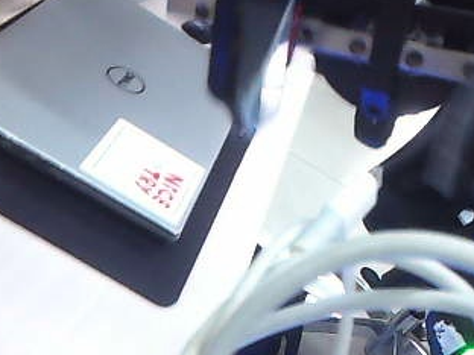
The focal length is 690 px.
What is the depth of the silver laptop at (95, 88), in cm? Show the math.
Physical size ~ 22.7 cm
Opposite edges: (2, 32), (214, 161)
Size in pixels = sqrt((214 - 2)**2 + (161 - 32)**2) = 248 px
Distance = focal length * physical size / size in pixels = 690 * 22.7 / 248 = 63.2 cm
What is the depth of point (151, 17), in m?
0.799
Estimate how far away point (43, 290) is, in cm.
46.8
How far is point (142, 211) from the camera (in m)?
0.552
